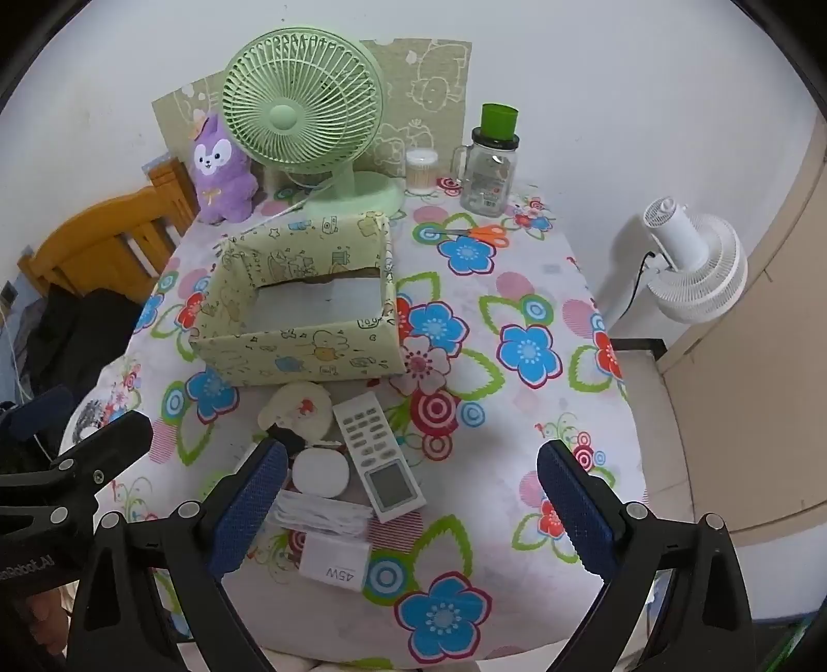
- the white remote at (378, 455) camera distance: 274 millimetres
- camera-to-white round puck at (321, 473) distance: 268 millimetres
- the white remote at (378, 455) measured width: 43 millimetres
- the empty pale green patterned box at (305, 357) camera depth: 275 millimetres
